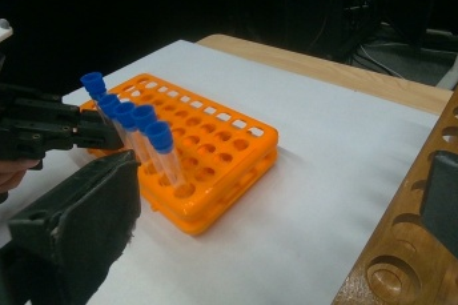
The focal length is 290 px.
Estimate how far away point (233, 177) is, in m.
0.249
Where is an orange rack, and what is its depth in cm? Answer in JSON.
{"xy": [225, 143], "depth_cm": 27.6}
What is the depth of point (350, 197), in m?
0.271
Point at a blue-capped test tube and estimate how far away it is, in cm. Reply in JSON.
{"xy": [124, 109], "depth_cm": 21.8}
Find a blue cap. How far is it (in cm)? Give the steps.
Pixel: (159, 133)
Endpoints: (154, 122), (164, 152)
Apparent span = sqrt((164 - 154)**2 + (152 - 122)**2) = 32 px
True span ~ 2.1 cm
Distance from the camera = focal length * true span / apparent span = 290 * 2.1 / 32 = 19.0 cm
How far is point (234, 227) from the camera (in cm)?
26.2
